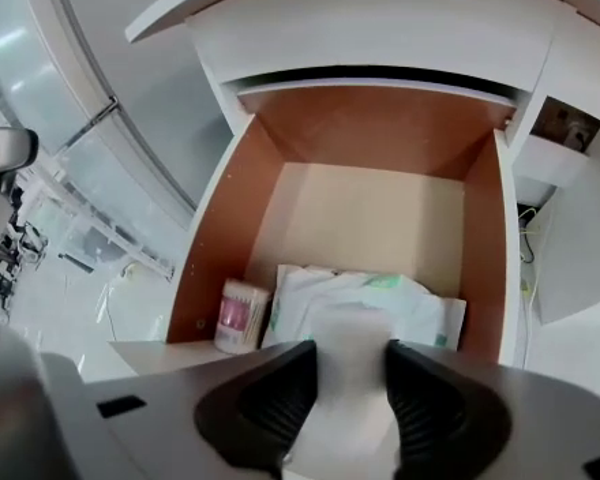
Q1. distance from camera to the pink tub at (242, 317)? Roughly is fine.
A1. I'd estimate 22 cm.

Q2. Need depth of the open drawer at (374, 214) from the camera. Roughly is fine.
A2. It's roughly 25 cm from the lens.

Q3. Tell me which of the spot at (512, 180) and the spot at (430, 79) is more distant from the lens.
A3. Looks like the spot at (430, 79).

